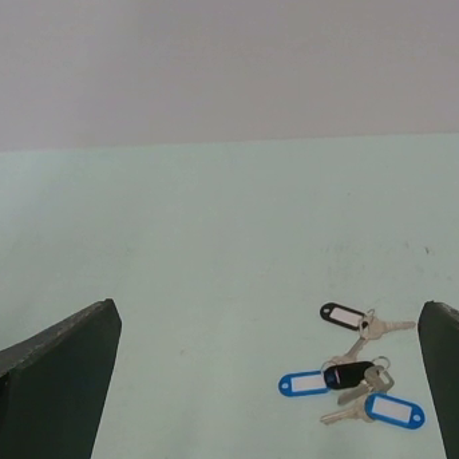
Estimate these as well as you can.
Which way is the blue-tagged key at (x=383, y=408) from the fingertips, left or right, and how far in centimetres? 9.3cm right, roughly.
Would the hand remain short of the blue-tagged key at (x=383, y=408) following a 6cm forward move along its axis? Yes.
